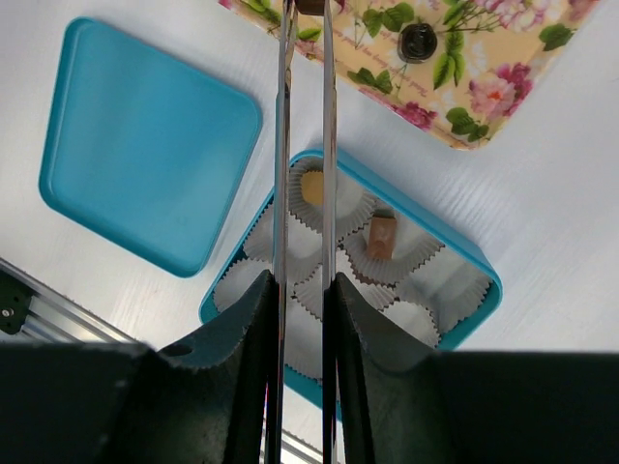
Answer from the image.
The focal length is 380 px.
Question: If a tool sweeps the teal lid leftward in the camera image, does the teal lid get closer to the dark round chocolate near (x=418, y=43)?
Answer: no

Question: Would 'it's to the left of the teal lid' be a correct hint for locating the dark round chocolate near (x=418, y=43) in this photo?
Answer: no

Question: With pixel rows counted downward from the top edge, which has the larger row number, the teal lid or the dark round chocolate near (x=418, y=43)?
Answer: the teal lid

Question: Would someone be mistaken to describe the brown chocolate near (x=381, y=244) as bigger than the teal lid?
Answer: yes

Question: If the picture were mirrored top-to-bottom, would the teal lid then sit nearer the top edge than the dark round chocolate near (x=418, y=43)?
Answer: yes

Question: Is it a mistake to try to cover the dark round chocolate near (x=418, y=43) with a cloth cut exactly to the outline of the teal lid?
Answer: no

